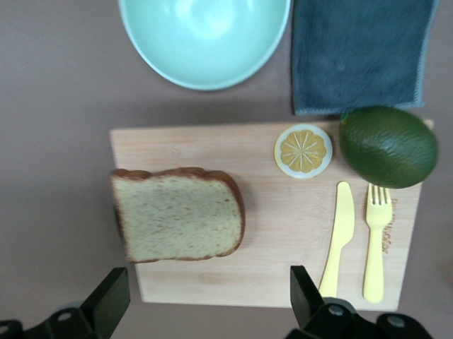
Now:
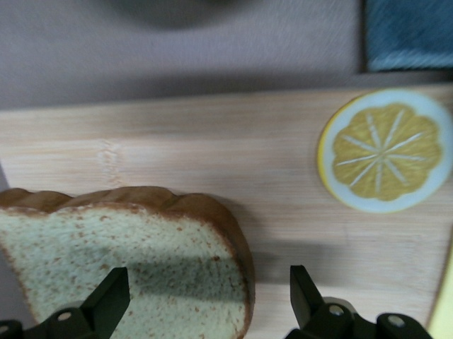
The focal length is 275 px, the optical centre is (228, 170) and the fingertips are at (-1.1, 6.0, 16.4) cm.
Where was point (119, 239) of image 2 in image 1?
[179, 192]
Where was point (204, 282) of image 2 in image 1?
[221, 213]
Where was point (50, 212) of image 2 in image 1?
[146, 178]
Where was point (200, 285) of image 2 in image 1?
[218, 215]
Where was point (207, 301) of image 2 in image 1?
[221, 224]
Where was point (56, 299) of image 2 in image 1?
[141, 228]
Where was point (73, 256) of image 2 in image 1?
[154, 202]
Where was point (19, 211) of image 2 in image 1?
[129, 178]
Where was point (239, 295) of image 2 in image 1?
[238, 219]
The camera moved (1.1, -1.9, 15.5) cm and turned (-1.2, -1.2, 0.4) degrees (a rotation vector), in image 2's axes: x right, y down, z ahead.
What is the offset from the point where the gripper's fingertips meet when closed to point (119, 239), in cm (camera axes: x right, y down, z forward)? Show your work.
Match in image 1: (179, 192)
Lens distortion: small
Corrected for the turn = (179, 192) rotated by (1.2, 1.2, -0.4) degrees = (185, 186)
Parallax in x = 185 - 119 = 66 px
Pixels from centre = 185 - 228 = -43 px
Depth = (focal length * move right - pixels from centre * move ahead) / parallax = (275 * 1.1 - (-43) * 15.5) / 66 = (302.5 - (-666.5)) / 66 = 969 / 66 = 14.7 cm
Right of the camera = (x - centre x) * depth / focal length = (119 - 228) * 14.7 / 275 = -5.8 cm
Down from the camera = (y - centre y) * depth / focal length = (239 - 170) * 14.7 / 275 = 3.7 cm
From the fingertips = (right, down, depth) - fingertips = (-5.8, 3.7, 14.7) - (-1.1, 6.0, 16.4) = (-4.7, -2.3, -1.7) cm
Between the fingers? no
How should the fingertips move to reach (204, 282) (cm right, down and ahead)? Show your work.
Match in image 1: (221, 213)
Lens distortion: small
Corrected for the turn = (221, 213) rotated by (1.2, 1.2, -0.4) degrees = (227, 207)
Parallax in y = 207 - 282 = -75 px
Pixels from centre = 207 - 170 = 37 px
Depth = (focal length * move down - pixels from centre * move ahead) / parallax = (275 * (-1.9) - 37 * 15.5) / (-75) = (-522.5 - 573.5) / (-75) = -1096 / (-75) = 14.6 cm
Right of the camera = (x - centre x) * depth / focal length = (204 - 228) * 14.6 / 275 = -1.3 cm
Down from the camera = (y - centre y) * depth / focal length = (282 - 170) * 14.6 / 275 = 5.9 cm
From the fingertips = (right, down, depth) - fingertips = (-1.3, 5.9, 14.6) - (-1.1, 6.0, 16.4) = (-0.2, -0.1, -1.8) cm
Between the fingers? yes
